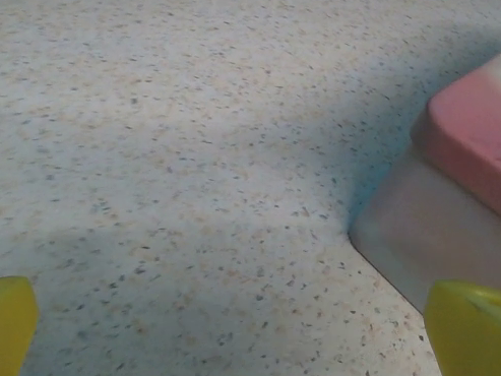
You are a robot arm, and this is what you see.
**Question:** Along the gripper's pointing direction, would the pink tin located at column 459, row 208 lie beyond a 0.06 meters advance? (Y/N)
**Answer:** N

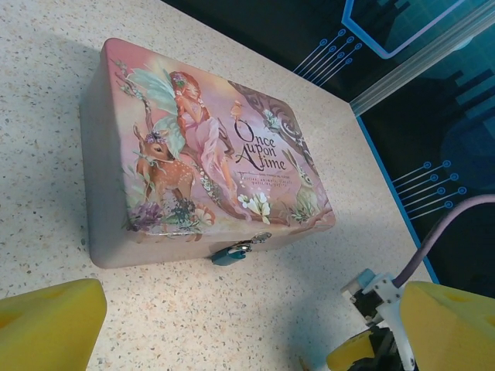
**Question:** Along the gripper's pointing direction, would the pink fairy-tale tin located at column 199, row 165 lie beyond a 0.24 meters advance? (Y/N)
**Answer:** N

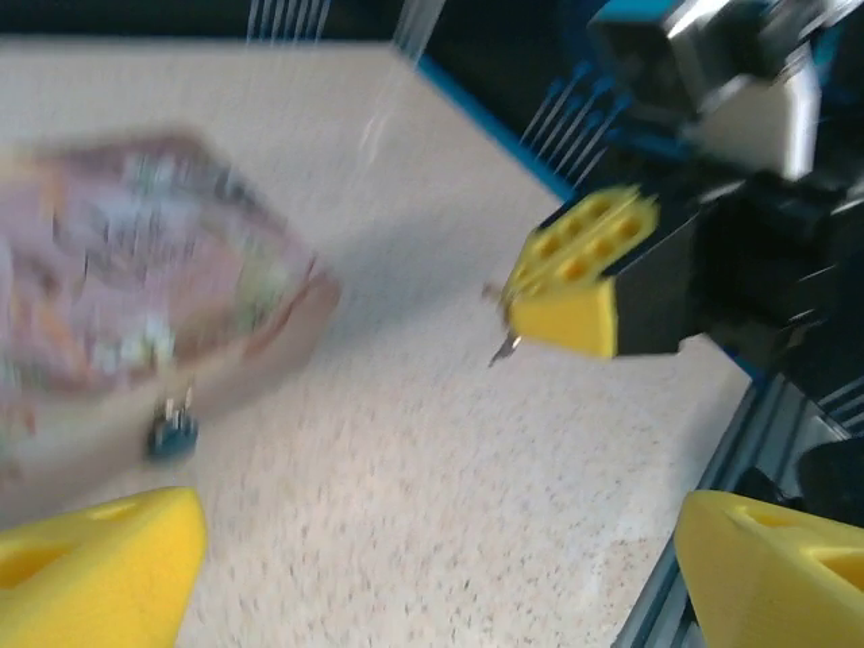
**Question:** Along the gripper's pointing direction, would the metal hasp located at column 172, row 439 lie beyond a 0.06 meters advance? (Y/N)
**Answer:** Y

